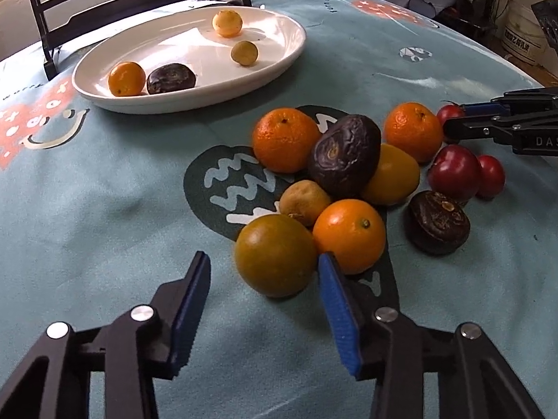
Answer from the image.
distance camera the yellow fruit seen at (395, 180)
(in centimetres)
The distance from the camera to the yellow fruit seen at (395, 180) is 15.6 cm.

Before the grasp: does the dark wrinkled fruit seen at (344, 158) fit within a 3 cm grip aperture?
No.

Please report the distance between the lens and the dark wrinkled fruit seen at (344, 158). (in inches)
The dark wrinkled fruit seen at (344, 158) appears at a camera distance of 5.7 in.

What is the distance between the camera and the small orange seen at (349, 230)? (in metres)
The range from the camera to the small orange seen at (349, 230) is 0.126 m.

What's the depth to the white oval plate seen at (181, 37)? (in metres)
The camera sees the white oval plate seen at (181, 37) at a depth of 0.351 m.

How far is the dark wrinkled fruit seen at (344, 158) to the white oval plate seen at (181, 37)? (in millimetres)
Taking depth into account, the dark wrinkled fruit seen at (344, 158) and the white oval plate seen at (181, 37) are 313 mm apart.

